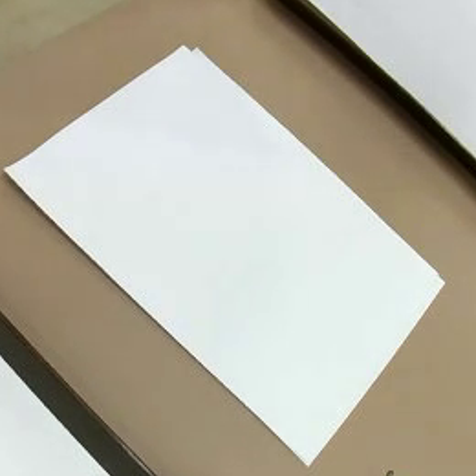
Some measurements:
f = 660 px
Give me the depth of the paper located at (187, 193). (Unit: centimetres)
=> 49.8
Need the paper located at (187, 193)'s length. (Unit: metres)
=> 0.300
